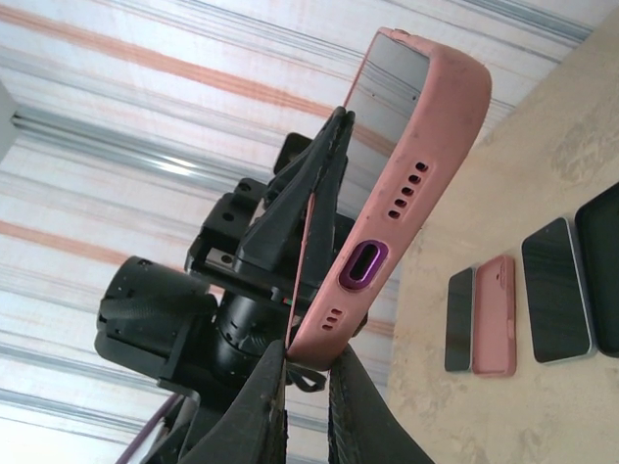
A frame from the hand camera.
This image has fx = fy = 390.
Would you say the surface at column 301, row 205 or the surface at column 214, row 187 is farther from the camera?

the surface at column 214, row 187

What is the Euclidean distance between the surface at column 301, row 205 and the surface at column 517, row 262?

approx. 40.3cm

Give me the range from the camera to the surface at column 226, row 208.

approx. 21.8cm

